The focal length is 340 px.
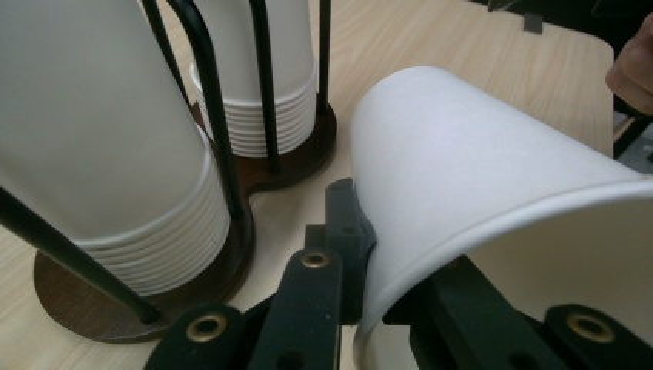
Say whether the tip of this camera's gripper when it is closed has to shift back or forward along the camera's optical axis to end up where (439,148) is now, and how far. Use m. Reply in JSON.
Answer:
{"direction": "back", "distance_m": 0.034}

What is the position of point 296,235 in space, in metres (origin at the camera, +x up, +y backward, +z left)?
(-0.029, -0.198, 0.018)

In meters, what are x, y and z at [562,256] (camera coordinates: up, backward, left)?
(-0.024, -0.109, -0.078)

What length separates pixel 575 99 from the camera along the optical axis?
300mm

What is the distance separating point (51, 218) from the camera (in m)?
0.11

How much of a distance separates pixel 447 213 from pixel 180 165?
0.331 feet

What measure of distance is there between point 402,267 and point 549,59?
0.38 m

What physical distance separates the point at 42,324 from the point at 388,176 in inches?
7.18

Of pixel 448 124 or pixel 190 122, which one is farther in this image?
pixel 190 122

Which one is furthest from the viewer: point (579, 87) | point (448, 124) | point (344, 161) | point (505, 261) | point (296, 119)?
point (579, 87)

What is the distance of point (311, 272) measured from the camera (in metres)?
0.07

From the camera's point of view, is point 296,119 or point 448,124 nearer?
point 448,124

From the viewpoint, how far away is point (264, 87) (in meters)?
0.16

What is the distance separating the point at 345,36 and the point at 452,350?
0.34 m

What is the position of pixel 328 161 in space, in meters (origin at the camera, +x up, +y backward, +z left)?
(0.017, -0.235, -0.001)

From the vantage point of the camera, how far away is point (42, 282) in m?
0.16

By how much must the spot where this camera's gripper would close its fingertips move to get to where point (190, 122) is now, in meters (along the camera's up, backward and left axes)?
(0.033, -0.020, 0.064)

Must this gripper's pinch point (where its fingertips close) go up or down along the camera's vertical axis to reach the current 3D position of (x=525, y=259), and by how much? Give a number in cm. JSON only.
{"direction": "down", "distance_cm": 2.1}

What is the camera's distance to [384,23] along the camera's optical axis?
0.36m

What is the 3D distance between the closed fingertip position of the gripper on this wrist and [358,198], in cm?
1.4

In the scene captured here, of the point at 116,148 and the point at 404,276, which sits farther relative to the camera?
the point at 116,148

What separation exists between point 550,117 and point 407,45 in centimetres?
14.9

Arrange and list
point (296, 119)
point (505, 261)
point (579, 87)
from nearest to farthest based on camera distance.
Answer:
point (505, 261)
point (296, 119)
point (579, 87)

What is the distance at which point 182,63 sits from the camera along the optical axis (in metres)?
0.29

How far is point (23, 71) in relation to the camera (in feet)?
0.25

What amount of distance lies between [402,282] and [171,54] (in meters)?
0.17

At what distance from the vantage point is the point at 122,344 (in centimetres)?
15.6
